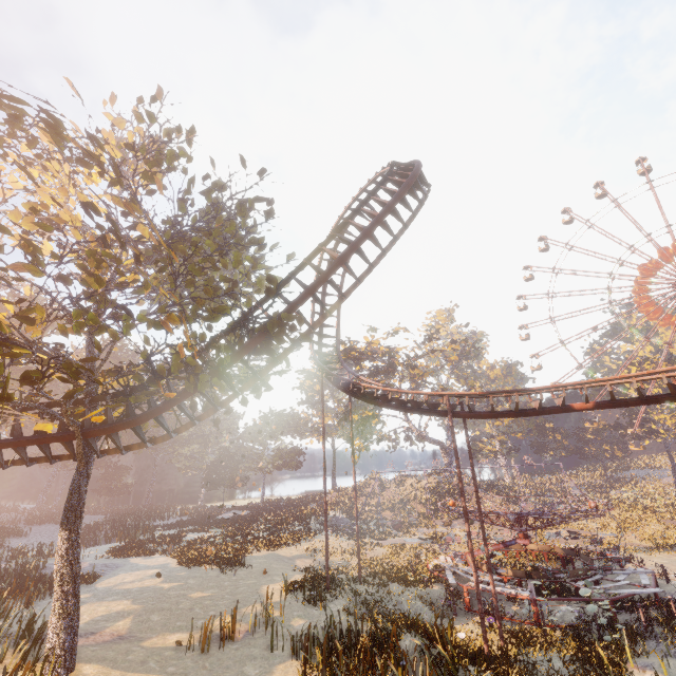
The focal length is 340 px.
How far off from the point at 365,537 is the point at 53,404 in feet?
103

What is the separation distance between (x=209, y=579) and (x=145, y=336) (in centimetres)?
1843

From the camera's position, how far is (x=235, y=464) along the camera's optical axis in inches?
2064

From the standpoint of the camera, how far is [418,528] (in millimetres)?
39375

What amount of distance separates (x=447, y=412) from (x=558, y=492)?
53331mm

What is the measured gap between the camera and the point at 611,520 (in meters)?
36.5

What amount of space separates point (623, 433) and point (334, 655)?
60896 mm

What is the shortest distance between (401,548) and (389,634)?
18432 mm

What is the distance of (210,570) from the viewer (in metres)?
21.8

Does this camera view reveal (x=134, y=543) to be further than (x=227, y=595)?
Yes

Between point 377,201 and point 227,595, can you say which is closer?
point 377,201

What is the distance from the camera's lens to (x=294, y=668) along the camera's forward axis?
11016mm

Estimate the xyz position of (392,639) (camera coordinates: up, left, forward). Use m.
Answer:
(-9.82, -1.77, 11.01)

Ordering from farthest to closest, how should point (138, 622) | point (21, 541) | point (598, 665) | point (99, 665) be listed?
point (21, 541) → point (138, 622) → point (598, 665) → point (99, 665)

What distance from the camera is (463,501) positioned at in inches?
533

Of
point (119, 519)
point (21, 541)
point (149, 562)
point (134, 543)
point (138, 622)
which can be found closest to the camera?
point (138, 622)

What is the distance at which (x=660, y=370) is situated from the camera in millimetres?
11727

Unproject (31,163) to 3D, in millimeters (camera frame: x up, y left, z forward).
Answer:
(7980, 14007, 15430)

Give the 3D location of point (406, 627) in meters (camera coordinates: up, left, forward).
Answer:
(-10.15, -2.39, 11.84)

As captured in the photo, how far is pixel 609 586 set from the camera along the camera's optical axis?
1587 centimetres

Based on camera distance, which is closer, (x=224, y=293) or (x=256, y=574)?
(x=224, y=293)

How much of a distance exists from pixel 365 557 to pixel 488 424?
57.4 metres

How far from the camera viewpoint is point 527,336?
57719mm
